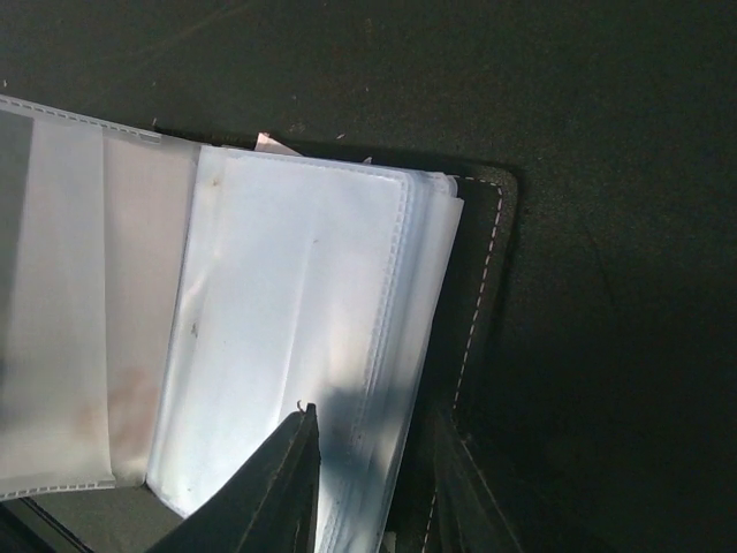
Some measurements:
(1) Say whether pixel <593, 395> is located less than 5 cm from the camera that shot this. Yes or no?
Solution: no
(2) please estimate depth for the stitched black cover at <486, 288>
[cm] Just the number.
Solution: 9.6
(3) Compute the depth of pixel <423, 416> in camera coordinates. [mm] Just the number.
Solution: 100
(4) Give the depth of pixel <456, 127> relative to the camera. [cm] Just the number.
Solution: 9.9
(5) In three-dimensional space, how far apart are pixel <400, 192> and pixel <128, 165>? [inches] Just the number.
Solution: 2.6
